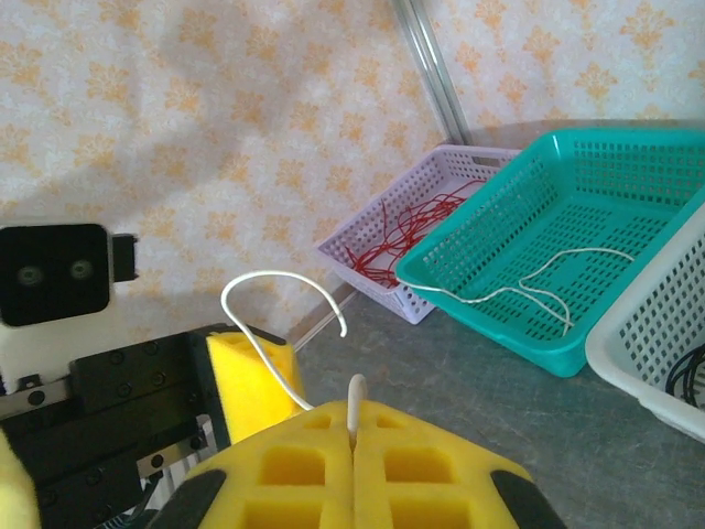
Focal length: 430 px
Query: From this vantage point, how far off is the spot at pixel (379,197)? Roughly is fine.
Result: 82 centimeters
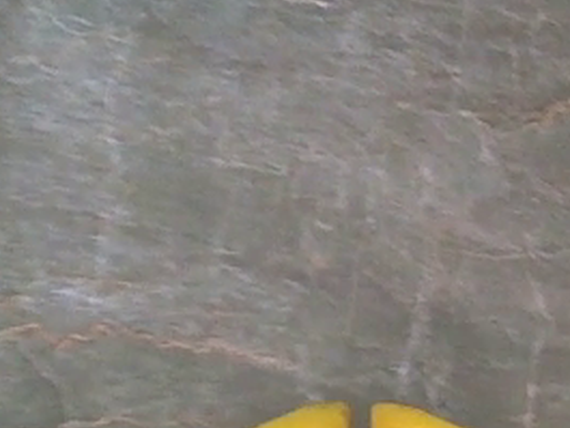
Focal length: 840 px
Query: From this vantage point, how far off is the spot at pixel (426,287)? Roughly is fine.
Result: 15 centimeters
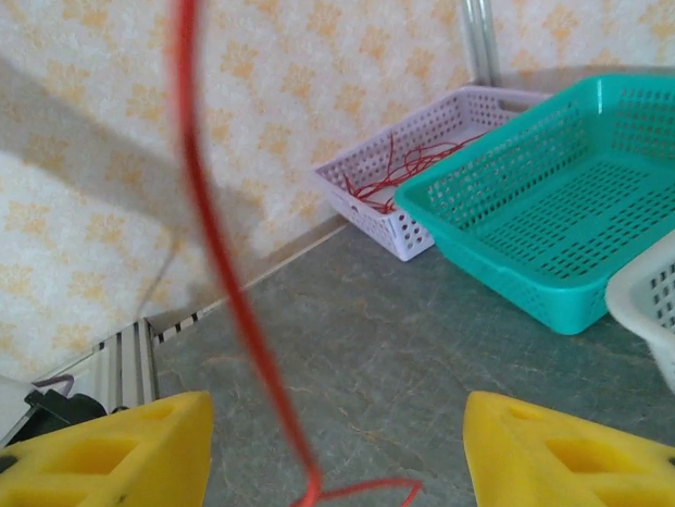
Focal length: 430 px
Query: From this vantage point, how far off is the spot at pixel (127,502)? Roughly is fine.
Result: 6 centimeters
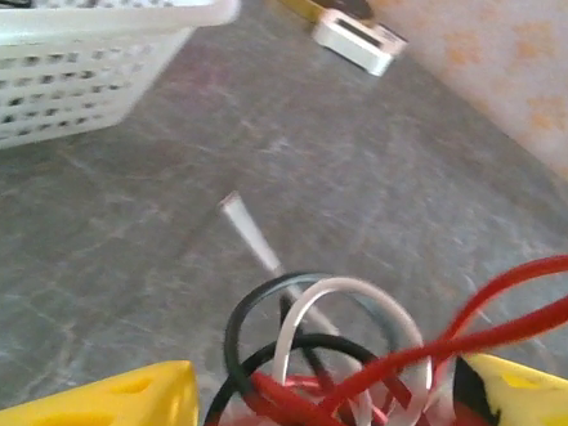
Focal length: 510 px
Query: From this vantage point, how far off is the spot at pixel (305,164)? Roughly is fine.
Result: 39 centimeters
